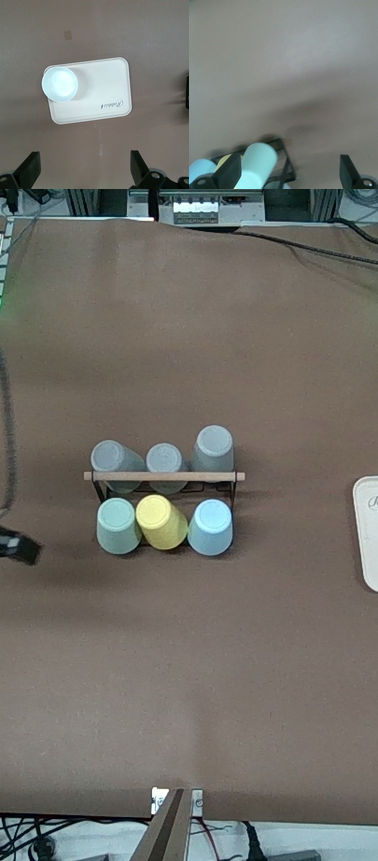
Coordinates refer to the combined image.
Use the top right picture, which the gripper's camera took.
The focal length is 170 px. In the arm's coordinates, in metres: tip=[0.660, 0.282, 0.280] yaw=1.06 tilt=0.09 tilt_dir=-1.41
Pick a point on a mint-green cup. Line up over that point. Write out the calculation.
Mint-green cup: at (257, 168)
Where the gripper would land: (305, 101)
Offset right in the image ≈ -0.087 m
Offset up in the image ≈ -0.103 m
Image right, in the arm's axes = (cos(yaw), sin(yaw)) = (cos(1.06), sin(1.06)) = (0.489, 0.872)
Image up, in the arm's axes = (-sin(yaw), cos(yaw)) = (-0.872, 0.489)
Move = offset right * image right + offset up * image up = -0.087 * (0.489, 0.872) + (-0.103) * (-0.872, 0.489) = (0.047, -0.126) m
Goal = tip + move = (0.660, 0.282) + (0.047, -0.126) = (0.707, 0.156) m
Distance to move = sqrt(0.047^2 + (-0.126)^2) = 0.134 m
Lined up to begin with (within 0.02 m)? 0.134 >= 0.02, so no
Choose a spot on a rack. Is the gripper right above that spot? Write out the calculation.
Rack: at (287, 166)
Where the gripper would land: (305, 101)
Offset right in the image ≈ -0.046 m
Offset up in the image ≈ -0.161 m
Image right, in the arm's axes = (cos(yaw), sin(yaw)) = (cos(1.06), sin(1.06)) = (0.489, 0.872)
Image up, in the arm's axes = (-sin(yaw), cos(yaw)) = (-0.872, 0.489)
Move = offset right * image right + offset up * image up = -0.046 * (0.489, 0.872) + (-0.161) * (-0.872, 0.489) = (0.118, -0.119) m
Goal = tip + move = (0.660, 0.282) + (0.118, -0.119) = (0.778, 0.163) m
Distance to move = sqrt(0.118^2 + (-0.119)^2) = 0.168 m
Lined up (within 0.02 m)? 0.168 >= 0.02, so no
